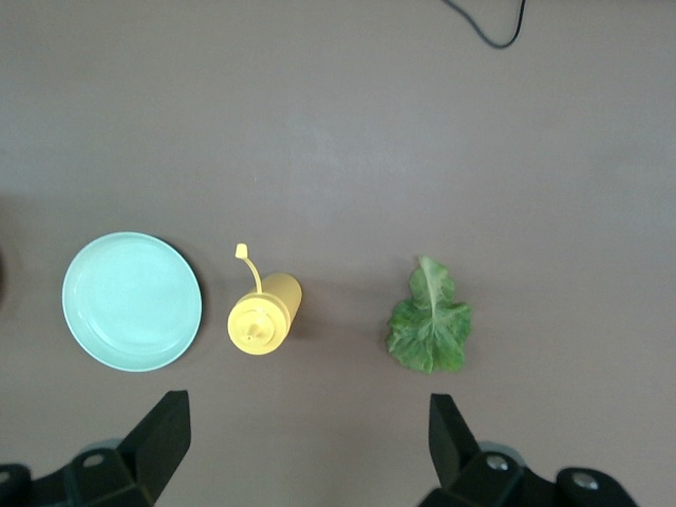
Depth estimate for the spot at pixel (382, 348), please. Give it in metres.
0.591
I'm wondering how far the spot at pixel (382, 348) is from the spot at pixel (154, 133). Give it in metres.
0.442
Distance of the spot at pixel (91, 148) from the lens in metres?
0.570
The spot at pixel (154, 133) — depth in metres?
0.566
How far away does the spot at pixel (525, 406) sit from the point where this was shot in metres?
0.595
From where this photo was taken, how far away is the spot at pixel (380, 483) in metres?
0.615
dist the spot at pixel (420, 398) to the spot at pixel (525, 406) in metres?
0.154
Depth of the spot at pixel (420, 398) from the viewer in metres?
0.599
